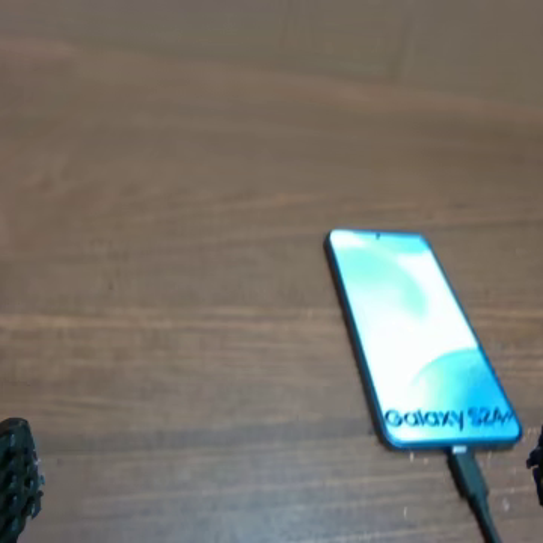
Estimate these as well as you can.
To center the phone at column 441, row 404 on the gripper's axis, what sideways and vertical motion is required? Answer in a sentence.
The gripper should go 8.4 centimeters right and 9.6 centimeters down.
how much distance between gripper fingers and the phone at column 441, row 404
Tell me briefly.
roughly 17.5 centimeters
